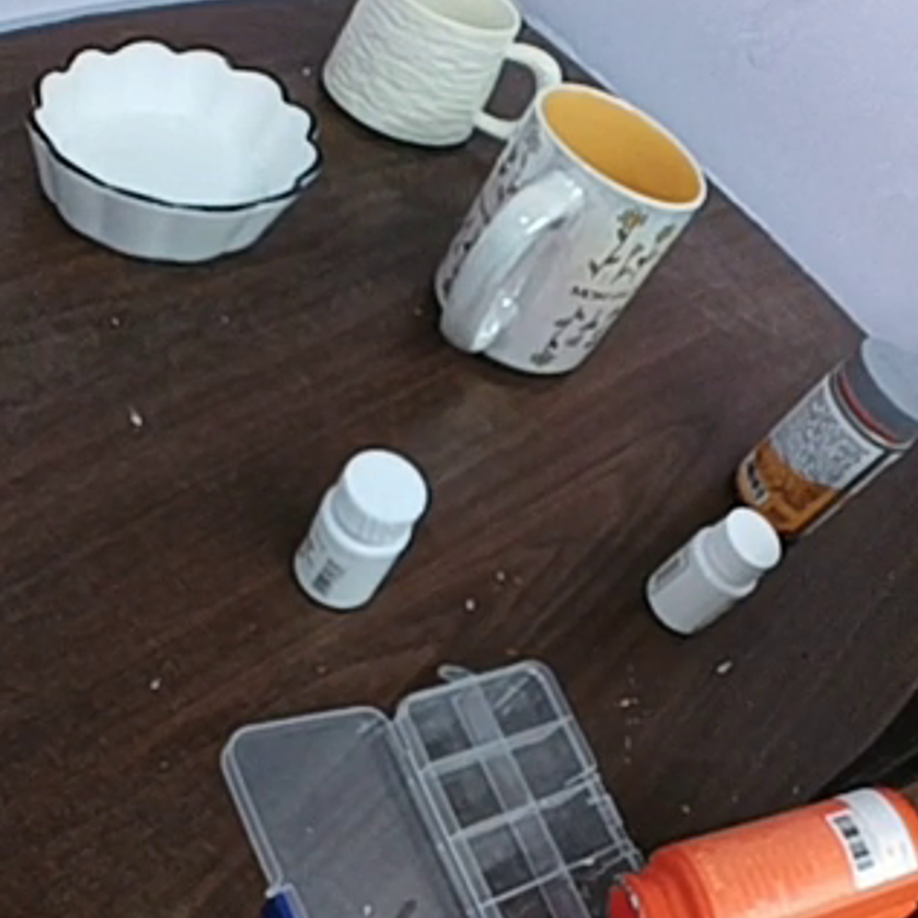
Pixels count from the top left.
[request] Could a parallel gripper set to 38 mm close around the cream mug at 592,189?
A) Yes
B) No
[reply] B
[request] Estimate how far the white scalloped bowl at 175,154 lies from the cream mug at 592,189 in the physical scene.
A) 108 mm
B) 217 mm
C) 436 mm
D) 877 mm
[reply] B
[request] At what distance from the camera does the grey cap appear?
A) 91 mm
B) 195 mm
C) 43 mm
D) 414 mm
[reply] D
